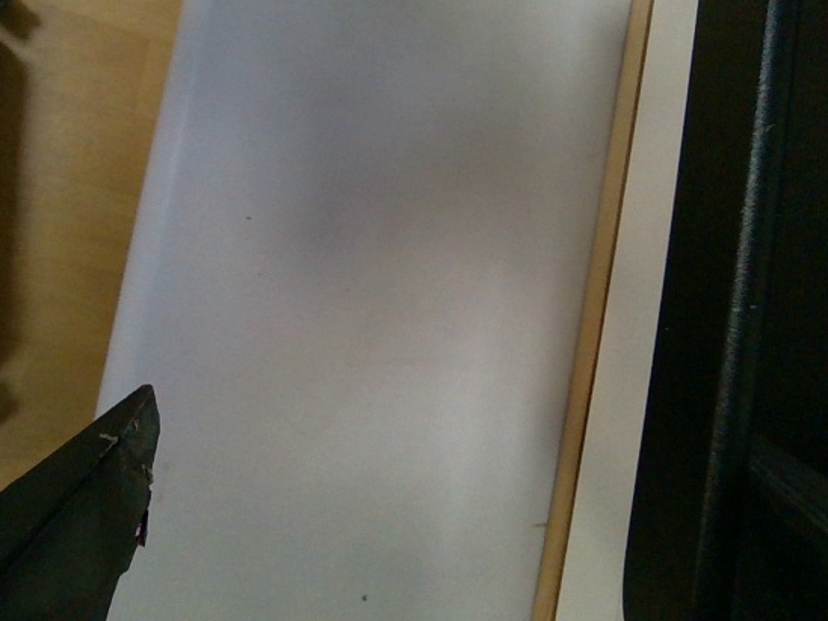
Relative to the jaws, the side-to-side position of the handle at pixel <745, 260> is 5 cm to the right.
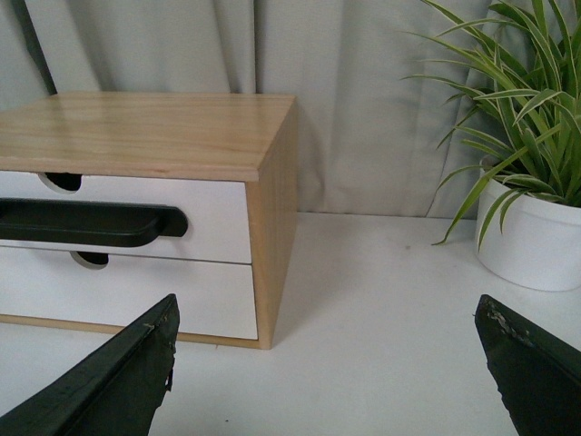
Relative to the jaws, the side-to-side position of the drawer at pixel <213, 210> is 7 cm to the left.
